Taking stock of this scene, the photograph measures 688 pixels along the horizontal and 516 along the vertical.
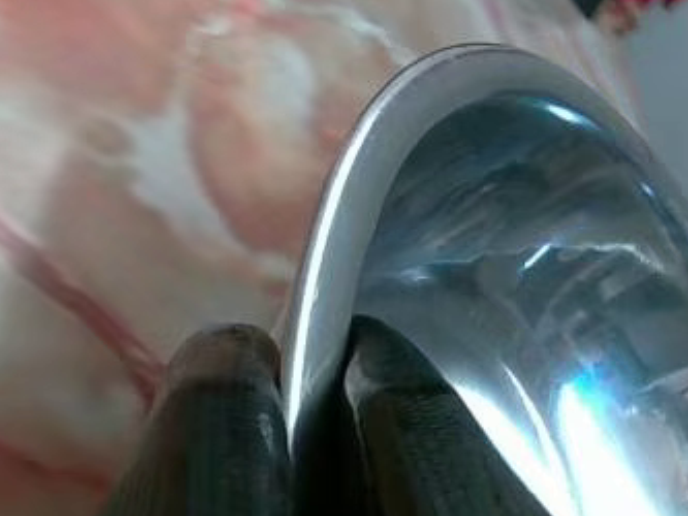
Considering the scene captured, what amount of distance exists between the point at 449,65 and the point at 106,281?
0.310 feet

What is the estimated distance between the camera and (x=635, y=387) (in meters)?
0.208

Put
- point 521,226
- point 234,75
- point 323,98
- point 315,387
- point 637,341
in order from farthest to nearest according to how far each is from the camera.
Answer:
point 323,98
point 234,75
point 637,341
point 521,226
point 315,387

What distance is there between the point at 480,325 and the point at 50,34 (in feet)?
0.418

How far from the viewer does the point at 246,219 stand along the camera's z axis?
0.238 metres

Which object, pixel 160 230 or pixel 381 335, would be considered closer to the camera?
pixel 381 335

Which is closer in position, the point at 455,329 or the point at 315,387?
the point at 315,387

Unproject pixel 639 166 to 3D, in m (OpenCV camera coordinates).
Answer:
(0.059, -0.018, 0.182)

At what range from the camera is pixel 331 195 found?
0.313 ft

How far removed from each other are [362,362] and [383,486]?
0.018 metres

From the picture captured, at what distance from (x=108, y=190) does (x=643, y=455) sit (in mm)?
143

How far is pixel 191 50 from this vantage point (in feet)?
0.837

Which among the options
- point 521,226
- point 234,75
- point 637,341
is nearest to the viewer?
point 521,226

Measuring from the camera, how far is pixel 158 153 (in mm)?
220

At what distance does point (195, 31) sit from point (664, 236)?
14.9 centimetres

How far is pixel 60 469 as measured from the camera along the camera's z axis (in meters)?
0.153

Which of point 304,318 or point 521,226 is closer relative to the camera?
point 304,318

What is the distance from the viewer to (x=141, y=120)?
0.221 meters

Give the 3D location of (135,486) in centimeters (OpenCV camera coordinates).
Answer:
(-1.7, 1.8, 6.5)

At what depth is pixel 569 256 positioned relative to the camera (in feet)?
0.631

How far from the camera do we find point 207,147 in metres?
0.239

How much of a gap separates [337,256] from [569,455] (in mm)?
135

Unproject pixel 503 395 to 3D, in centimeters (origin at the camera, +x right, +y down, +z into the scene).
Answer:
(3.5, 3.1, 19.4)
